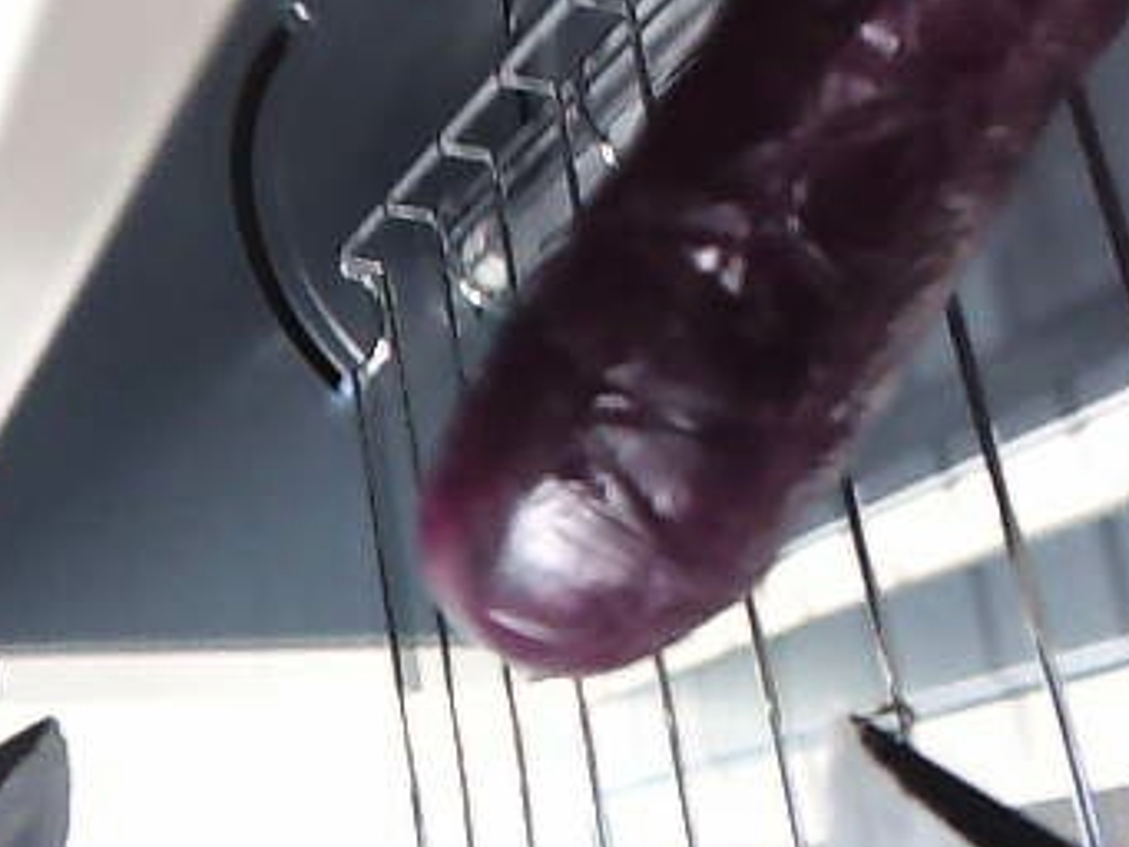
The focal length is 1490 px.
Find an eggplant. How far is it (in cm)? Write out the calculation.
Location: (806, 210)
Edge pixels: (696, 56), (980, 225)
Apparent size = √((980 - 696)² + (225 - 56)²) = 330 px
Physical size ≈ 3.3 cm
Distance = focal length · physical size / apparent size = 1490 · 3.3 / 330 = 14.9 cm
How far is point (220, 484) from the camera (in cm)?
32.9
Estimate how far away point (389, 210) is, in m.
0.342
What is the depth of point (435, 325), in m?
0.355
